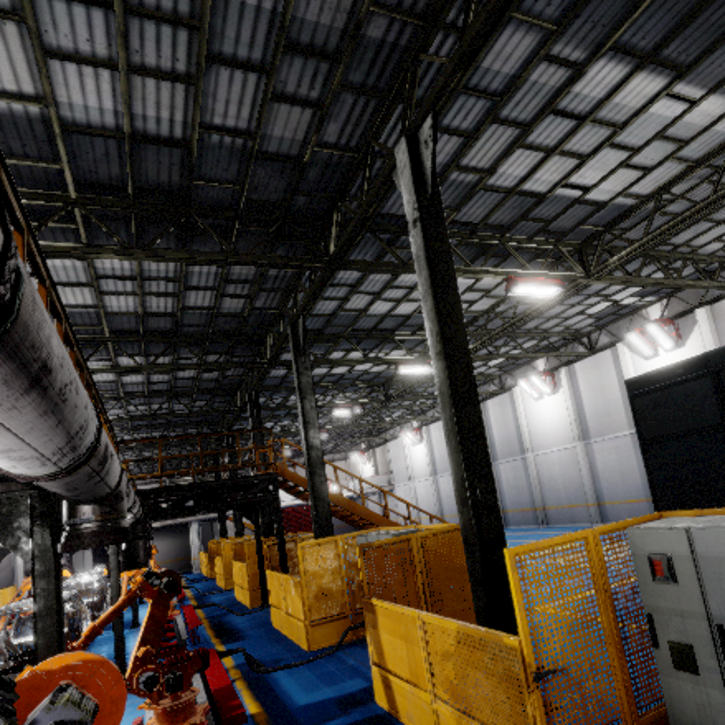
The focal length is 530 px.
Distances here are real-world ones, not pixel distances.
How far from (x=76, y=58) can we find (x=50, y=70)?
1.64 ft

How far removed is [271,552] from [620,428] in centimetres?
1636

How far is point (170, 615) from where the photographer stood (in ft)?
55.9

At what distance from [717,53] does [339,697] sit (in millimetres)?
12116

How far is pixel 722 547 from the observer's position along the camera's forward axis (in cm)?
377

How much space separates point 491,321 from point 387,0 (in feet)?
48.0

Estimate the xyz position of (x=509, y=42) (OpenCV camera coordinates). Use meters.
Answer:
(2.25, -4.74, 8.08)

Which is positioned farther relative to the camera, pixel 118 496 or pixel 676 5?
pixel 676 5

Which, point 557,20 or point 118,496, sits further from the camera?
point 557,20

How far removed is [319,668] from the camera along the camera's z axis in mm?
9626

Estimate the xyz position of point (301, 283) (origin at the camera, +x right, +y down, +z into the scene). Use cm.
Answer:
(-152, -203, 1456)

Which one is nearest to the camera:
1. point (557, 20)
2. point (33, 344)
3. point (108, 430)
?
point (33, 344)

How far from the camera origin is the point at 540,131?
33.1 ft

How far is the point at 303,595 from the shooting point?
36.9ft

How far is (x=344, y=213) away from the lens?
39.9ft

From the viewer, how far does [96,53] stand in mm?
7775

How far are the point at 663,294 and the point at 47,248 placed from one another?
20.6 m

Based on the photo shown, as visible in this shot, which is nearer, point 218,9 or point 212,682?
point 218,9

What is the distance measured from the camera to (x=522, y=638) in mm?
4176

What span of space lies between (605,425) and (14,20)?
23618 mm

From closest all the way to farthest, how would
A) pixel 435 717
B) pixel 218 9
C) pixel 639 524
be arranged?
pixel 639 524
pixel 435 717
pixel 218 9

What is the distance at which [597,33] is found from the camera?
26.4 ft

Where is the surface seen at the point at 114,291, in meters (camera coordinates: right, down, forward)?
(-6.20, -1.72, 14.55)
